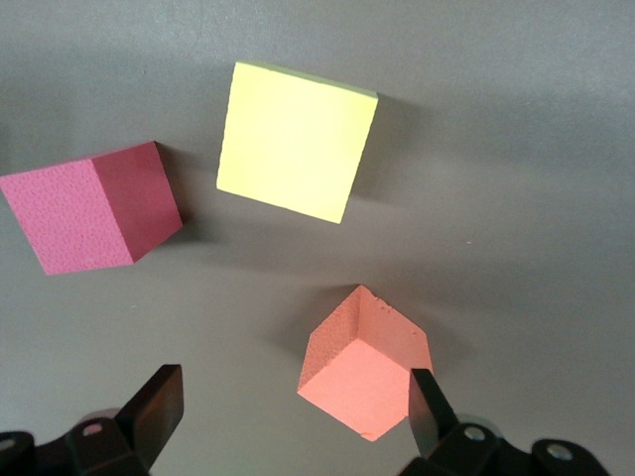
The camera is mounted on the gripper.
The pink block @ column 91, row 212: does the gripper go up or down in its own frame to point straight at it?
In the gripper's frame, the vertical direction toward the pink block @ column 91, row 212 is up.
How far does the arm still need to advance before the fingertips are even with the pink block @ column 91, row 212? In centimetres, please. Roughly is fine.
Counting only the direction the gripper points, the pink block @ column 91, row 212 is ahead of the jaw tips by 5 cm.
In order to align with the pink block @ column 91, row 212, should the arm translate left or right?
Measured against the claw, the pink block @ column 91, row 212 lies left.
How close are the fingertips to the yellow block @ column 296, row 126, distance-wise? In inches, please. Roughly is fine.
Straight-line range from the fingertips to the yellow block @ column 296, row 126: 4 in.
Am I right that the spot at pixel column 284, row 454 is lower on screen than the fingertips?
Yes.
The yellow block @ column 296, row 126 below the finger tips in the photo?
No.
